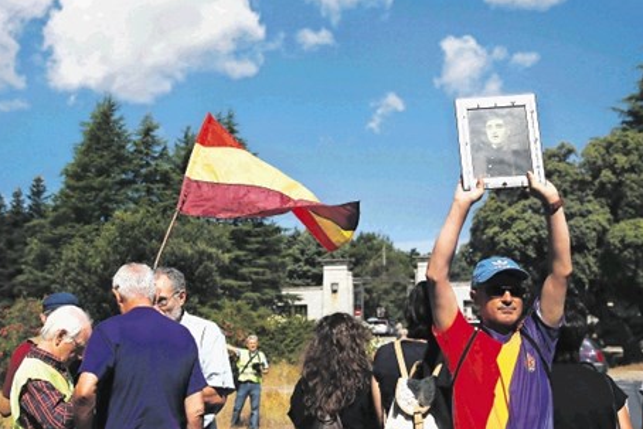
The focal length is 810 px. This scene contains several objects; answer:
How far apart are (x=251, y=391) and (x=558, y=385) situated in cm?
1061

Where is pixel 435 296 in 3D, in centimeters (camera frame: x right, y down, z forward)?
(46, 33, 329)

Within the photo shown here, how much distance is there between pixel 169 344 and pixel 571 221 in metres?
28.6

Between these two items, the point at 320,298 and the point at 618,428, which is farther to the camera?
the point at 320,298

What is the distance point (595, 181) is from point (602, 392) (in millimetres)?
30417

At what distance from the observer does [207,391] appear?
4.49 m

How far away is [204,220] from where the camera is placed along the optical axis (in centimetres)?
4085

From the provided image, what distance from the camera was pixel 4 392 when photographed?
16.7 feet

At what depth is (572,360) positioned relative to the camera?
12.8 feet

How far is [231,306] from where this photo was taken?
109ft

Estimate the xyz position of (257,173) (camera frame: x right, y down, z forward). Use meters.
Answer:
(-0.72, -0.46, 9.08)

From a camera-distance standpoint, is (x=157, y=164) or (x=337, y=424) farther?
(x=157, y=164)

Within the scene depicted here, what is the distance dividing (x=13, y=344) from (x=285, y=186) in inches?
856

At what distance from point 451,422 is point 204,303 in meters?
33.0

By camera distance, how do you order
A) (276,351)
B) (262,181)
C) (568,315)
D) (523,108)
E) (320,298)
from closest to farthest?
(523,108)
(568,315)
(262,181)
(276,351)
(320,298)

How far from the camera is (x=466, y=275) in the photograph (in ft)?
256

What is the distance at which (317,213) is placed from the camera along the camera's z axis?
373 inches

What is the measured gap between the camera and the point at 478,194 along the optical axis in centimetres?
325

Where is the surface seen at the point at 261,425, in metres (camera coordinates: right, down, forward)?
(-1.09, 3.82, 14.66)

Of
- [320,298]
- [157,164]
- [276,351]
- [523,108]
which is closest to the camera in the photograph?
[523,108]

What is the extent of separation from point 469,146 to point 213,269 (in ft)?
110

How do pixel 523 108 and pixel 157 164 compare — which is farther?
pixel 157 164

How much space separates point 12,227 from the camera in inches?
2290
